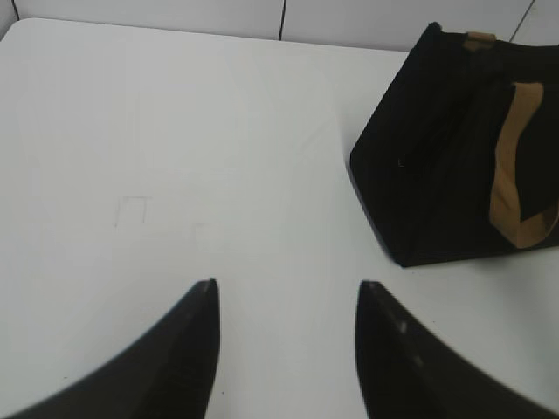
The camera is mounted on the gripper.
**Question:** How far does the camera sit from the bag at <455, 168>?
**Answer:** Its depth is about 13.8 inches.

**Question:** To grab the bag at <455, 168>, do I steer left or right?
**Answer:** I'd say right.

